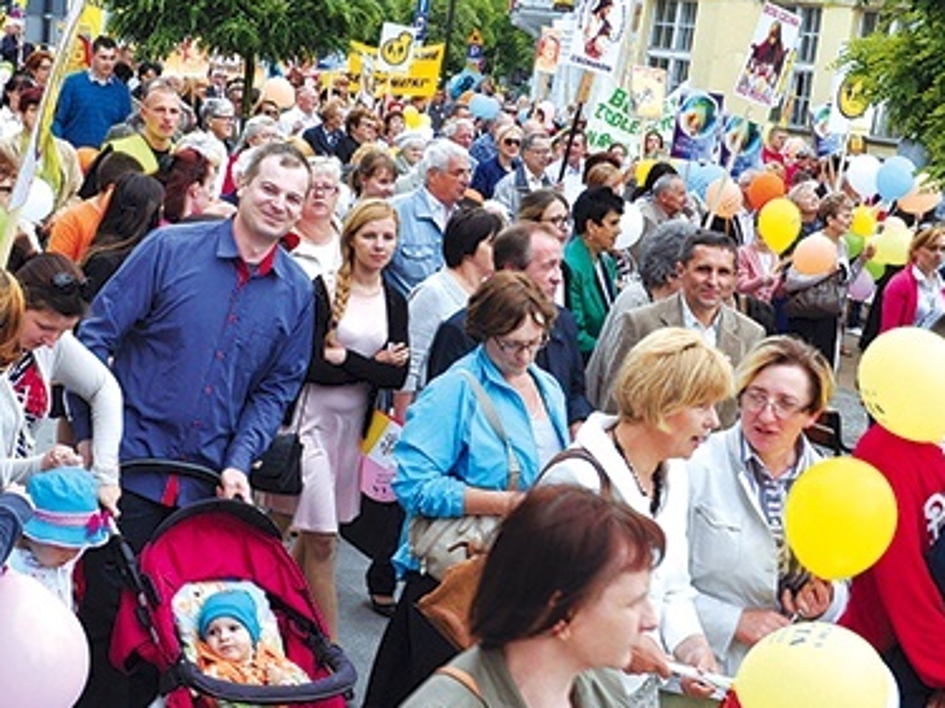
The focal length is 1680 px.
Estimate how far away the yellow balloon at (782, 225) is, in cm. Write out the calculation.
Opposite edges: (781, 196), (781, 254)
Real span: about 39.0 cm
Span in pixels = 254 - 196 = 58 px
Depth = focal length * real span / span in pixels = 1680 * 39.0 / 58 = 1129.7 cm
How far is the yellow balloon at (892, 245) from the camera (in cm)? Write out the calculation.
Opposite edges: (892, 216), (892, 266)
Real span: about 40.7 cm
Span in pixels = 266 - 216 = 50 px
Depth = focal length * real span / span in pixels = 1680 * 40.7 / 50 = 1367.5 cm
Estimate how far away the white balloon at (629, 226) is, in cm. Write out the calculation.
Opposite edges: (633, 204), (623, 250)
Real span: about 29.2 cm
Span in pixels = sqrt((633 - 623)^2 + (250 - 204)^2) = 47 px
Depth = focal length * real span / span in pixels = 1680 * 29.2 / 47 = 1043.7 cm
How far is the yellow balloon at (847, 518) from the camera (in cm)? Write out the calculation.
Opposite edges: (840, 456), (840, 581)
Real span: about 32.1 cm
Span in pixels = 581 - 456 = 125 px
Depth = focal length * real span / span in pixels = 1680 * 32.1 / 125 = 431.4 cm
